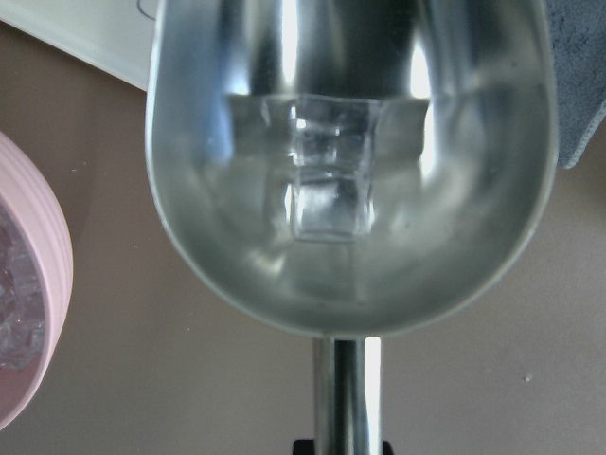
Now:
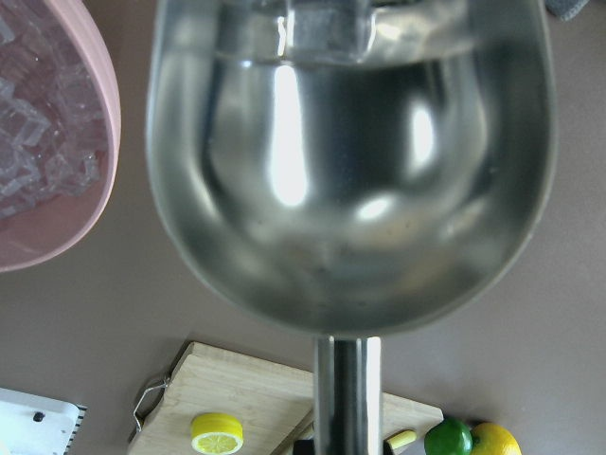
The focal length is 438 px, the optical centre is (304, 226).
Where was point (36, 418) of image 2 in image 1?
out of view
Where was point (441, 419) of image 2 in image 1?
out of view
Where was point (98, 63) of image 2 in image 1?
[43, 240]
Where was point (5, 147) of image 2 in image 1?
out of view
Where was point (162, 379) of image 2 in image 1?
out of view
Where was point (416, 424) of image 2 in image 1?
out of view
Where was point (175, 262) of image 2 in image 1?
[134, 433]
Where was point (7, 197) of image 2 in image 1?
out of view
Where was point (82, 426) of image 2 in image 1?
out of view
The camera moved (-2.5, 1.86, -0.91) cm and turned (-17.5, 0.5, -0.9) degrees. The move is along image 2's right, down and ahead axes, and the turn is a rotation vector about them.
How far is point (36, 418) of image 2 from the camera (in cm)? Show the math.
Match in image 1: out of view, so can't triangulate
Depth ≈ 48.7 cm
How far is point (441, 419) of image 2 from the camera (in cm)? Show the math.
Match in image 1: out of view, so can't triangulate
Depth ≈ 54.0 cm
